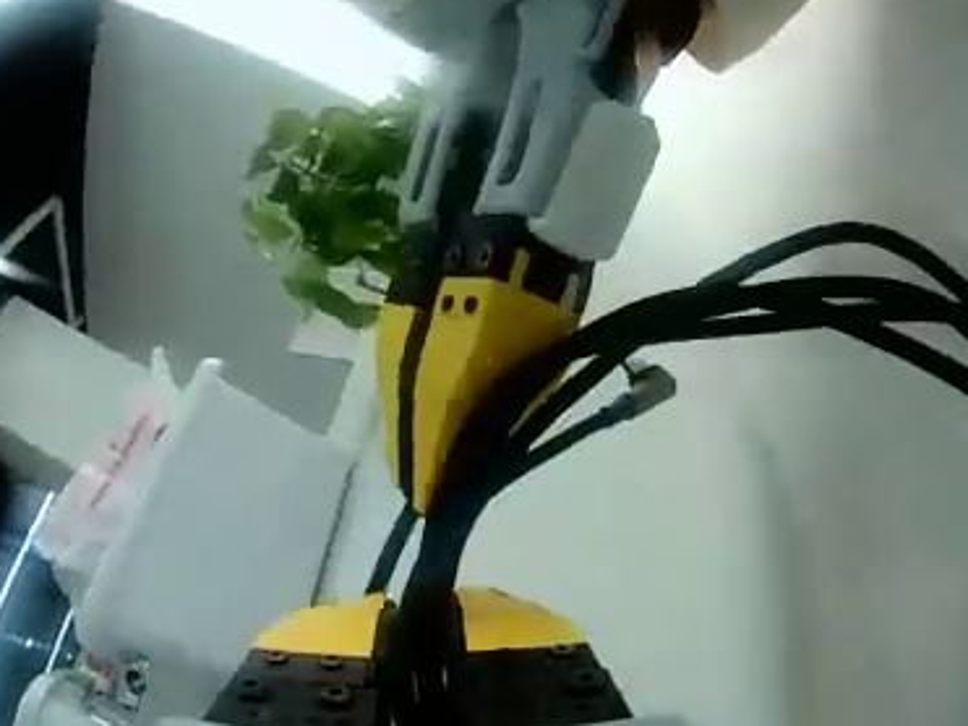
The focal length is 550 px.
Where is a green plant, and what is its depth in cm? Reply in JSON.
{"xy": [319, 210], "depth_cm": 75.8}
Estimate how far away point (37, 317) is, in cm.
267.1
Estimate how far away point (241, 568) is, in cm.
56.5
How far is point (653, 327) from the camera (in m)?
0.11
